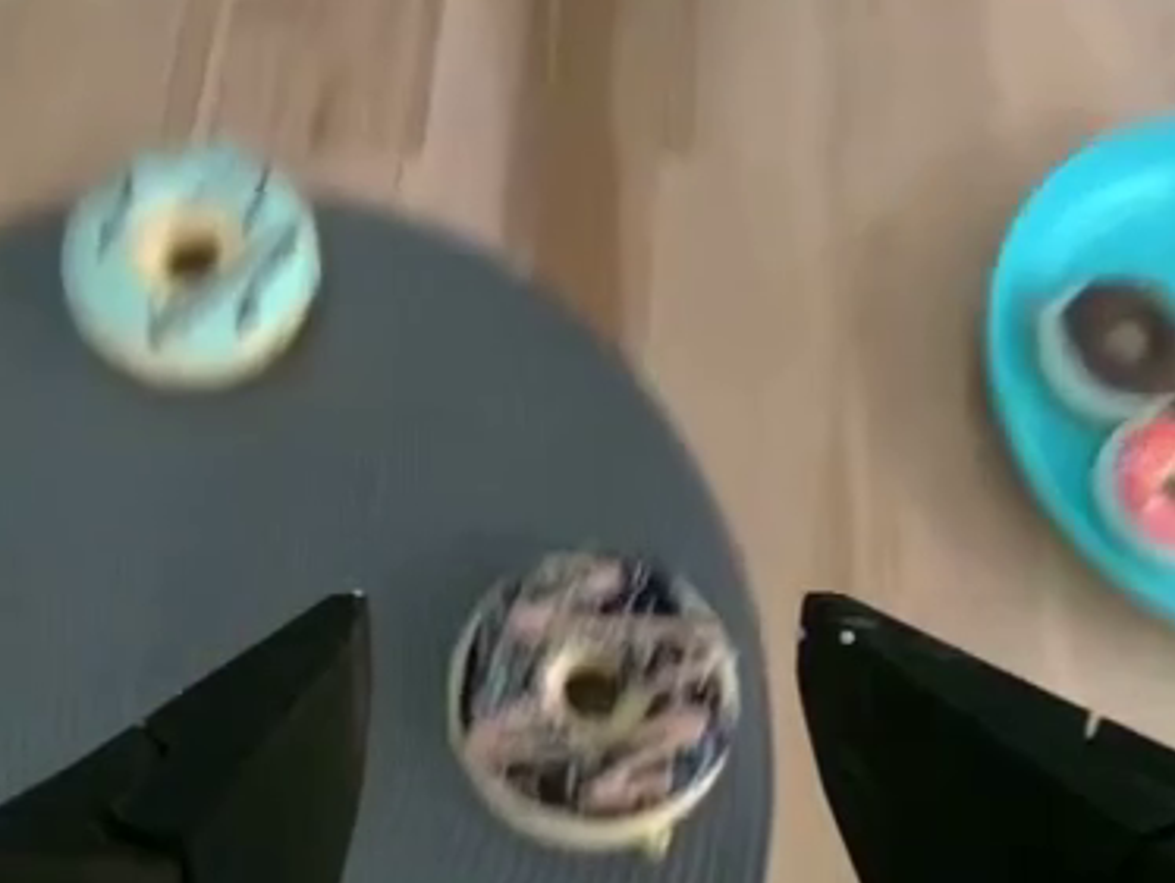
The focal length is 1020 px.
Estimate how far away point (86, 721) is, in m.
0.319
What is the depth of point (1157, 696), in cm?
32.8
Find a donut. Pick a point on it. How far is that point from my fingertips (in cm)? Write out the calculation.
Where the fingertips would meet: at (600, 636), depth ≈ 10.9 cm
Donut: at (592, 670), depth ≈ 29.6 cm
Ahead = object depth - fingertip depth = 29.6 - 10.9 = 18.7 cm
Right of the fingertips ≈ 1.6 cm
Down from the fingertips ≈ 4.2 cm
Distance = sqrt(ahead^2 + right^2 + down^2) = sqrt(18.7^2 + 1.6^2 + 4.2^2) = 19.2 cm
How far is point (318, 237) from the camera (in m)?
0.379
